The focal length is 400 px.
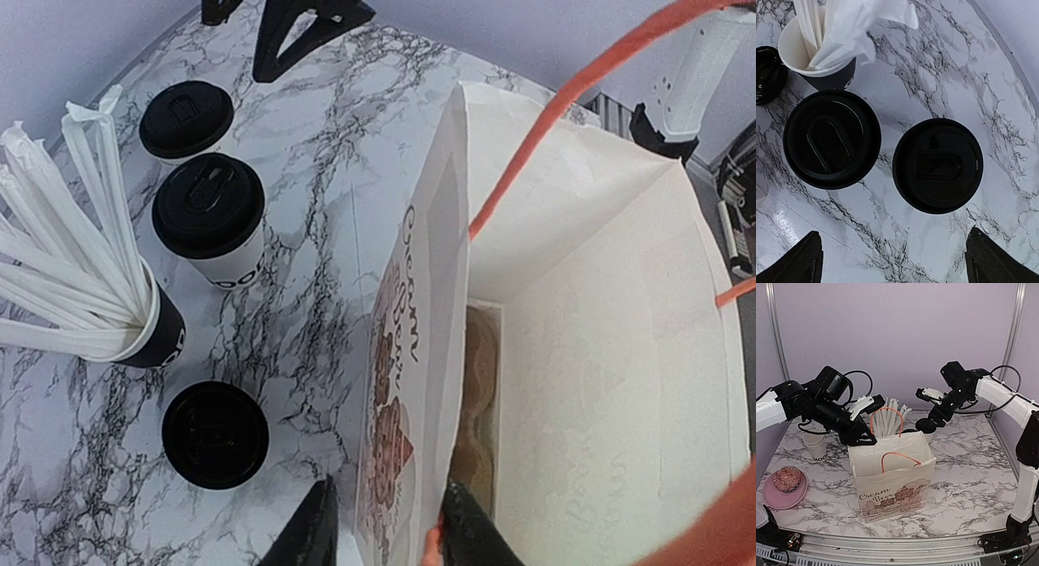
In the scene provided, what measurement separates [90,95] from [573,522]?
0.745 metres

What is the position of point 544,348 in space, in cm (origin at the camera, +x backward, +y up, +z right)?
(-27.1, -4.1, 11.5)

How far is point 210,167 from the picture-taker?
27.1 centimetres

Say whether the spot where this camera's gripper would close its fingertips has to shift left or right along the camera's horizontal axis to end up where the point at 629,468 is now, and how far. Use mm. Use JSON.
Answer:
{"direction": "right", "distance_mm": 124}

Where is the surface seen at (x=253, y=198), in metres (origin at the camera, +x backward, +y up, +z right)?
(-0.274, 0.067, -0.096)

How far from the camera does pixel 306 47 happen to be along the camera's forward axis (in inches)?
8.50

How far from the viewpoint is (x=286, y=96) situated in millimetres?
465

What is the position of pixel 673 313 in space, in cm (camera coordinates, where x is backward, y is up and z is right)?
(-15.7, -1.1, 13.7)

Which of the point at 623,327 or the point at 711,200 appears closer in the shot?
the point at 623,327

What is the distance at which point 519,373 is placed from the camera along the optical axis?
0.300m

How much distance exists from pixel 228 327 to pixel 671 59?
51.9 centimetres

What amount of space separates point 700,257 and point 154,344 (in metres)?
0.346

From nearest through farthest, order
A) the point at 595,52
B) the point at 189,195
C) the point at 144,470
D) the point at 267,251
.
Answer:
the point at 189,195 → the point at 144,470 → the point at 267,251 → the point at 595,52

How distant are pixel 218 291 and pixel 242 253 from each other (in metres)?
0.092

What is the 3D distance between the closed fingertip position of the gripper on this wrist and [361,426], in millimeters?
255

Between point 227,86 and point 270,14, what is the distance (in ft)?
1.163

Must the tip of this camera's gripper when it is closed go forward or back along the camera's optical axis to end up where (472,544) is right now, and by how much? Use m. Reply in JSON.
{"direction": "back", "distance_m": 0.031}

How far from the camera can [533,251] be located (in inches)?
10.07

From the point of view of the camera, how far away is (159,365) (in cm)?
30.6

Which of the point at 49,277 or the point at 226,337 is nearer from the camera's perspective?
the point at 49,277

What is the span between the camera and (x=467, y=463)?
0.308 metres

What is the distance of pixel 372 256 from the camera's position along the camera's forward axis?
1.308 ft

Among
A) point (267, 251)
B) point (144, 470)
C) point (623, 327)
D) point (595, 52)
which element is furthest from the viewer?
point (595, 52)

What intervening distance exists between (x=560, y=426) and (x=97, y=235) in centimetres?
33.5

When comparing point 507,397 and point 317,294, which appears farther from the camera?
point 317,294

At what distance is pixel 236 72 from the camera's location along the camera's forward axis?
47.3 cm

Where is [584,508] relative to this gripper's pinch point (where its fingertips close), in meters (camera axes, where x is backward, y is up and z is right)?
(-0.096, -0.073, 0.115)
